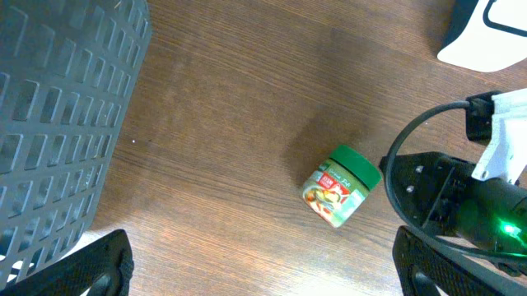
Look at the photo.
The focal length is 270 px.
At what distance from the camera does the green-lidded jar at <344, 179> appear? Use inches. Close to 11.9 inches.
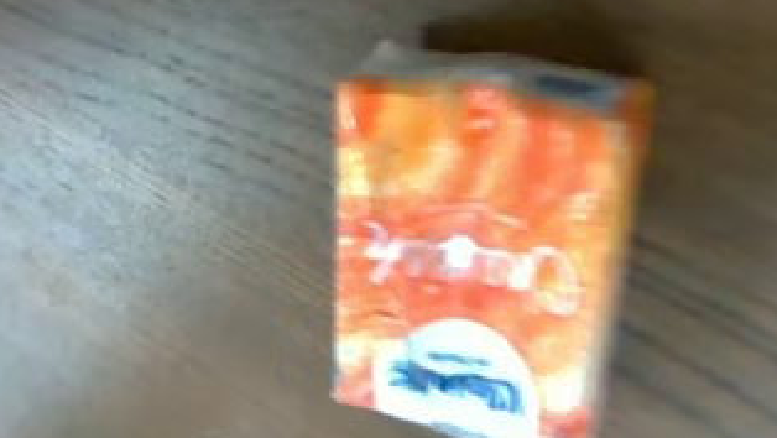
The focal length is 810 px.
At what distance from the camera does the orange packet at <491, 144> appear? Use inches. Close to 5.2 inches.
